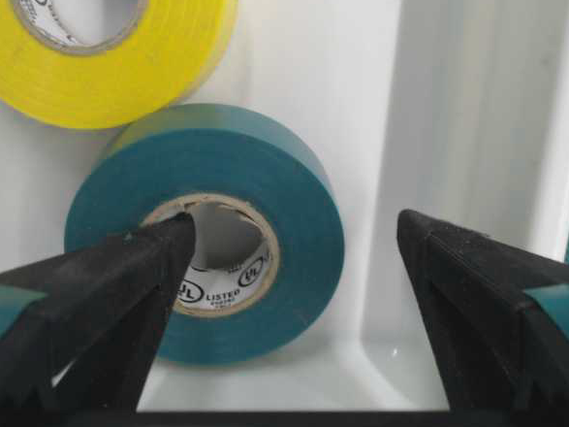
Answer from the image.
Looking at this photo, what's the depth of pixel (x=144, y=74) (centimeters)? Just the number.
15.8
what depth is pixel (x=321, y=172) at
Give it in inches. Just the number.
6.4
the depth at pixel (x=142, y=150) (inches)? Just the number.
5.8
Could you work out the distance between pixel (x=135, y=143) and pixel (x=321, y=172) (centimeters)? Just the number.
4.8
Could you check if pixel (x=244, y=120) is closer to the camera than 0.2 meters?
Yes
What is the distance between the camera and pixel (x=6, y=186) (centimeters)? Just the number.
18.9
